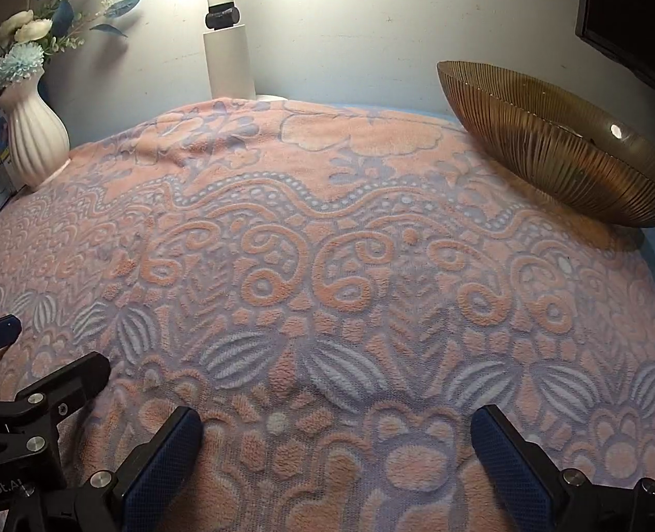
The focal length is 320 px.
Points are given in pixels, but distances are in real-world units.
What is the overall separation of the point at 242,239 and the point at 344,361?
9.3 cm

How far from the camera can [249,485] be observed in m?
0.087

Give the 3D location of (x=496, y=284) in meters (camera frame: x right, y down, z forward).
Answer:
(0.085, 0.007, 0.144)

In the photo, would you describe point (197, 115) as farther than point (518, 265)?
Yes

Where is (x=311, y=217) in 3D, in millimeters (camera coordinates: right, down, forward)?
(-9, -28, 184)

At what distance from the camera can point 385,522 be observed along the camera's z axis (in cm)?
7.7

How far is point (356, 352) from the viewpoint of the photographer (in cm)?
12.2

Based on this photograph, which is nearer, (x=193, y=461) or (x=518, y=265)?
(x=193, y=461)

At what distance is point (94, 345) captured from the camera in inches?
5.00

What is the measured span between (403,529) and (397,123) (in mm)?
301

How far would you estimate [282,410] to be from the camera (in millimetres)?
106

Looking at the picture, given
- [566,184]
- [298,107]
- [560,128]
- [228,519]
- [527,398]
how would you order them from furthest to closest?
[298,107] → [566,184] → [560,128] → [527,398] → [228,519]

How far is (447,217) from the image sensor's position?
182mm

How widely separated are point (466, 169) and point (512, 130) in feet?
0.211

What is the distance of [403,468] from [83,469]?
13.3cm

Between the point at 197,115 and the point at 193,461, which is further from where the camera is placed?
the point at 197,115

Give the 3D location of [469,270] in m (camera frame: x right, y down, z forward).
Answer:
(0.071, 0.001, 0.151)

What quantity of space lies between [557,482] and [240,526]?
0.099 m

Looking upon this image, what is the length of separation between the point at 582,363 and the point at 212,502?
0.556 feet

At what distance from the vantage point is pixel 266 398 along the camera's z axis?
11.0cm

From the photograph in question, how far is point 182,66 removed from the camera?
352 mm

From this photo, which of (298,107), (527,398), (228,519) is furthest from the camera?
(298,107)

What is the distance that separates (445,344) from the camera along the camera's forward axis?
12.2 centimetres
